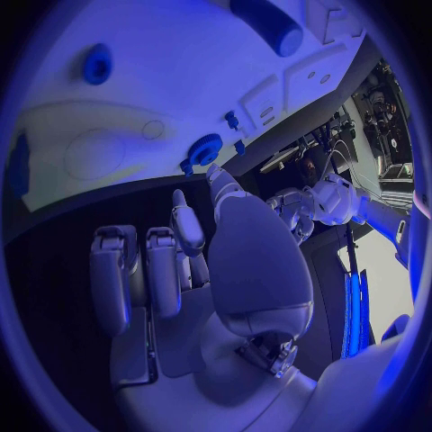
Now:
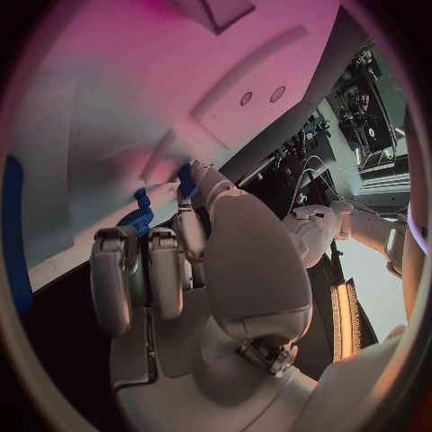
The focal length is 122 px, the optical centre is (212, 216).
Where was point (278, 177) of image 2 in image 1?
[299, 169]
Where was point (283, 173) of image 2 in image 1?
[304, 166]
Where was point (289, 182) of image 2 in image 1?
[310, 175]
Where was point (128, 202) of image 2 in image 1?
[220, 119]
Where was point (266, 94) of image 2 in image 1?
[318, 78]
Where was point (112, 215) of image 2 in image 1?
[204, 124]
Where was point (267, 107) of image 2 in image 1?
[315, 87]
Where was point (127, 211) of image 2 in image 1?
[212, 129]
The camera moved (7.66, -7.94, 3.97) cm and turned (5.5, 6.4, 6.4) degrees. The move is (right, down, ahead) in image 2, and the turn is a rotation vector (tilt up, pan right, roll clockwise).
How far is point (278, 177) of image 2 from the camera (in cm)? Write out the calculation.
Match in image 1: (299, 169)
Lens distortion: too large to triangulate
Depth ≈ 174.6 cm
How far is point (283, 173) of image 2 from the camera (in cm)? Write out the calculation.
Match in image 1: (304, 166)
Lens distortion: too large to triangulate
Depth ≈ 159.0 cm
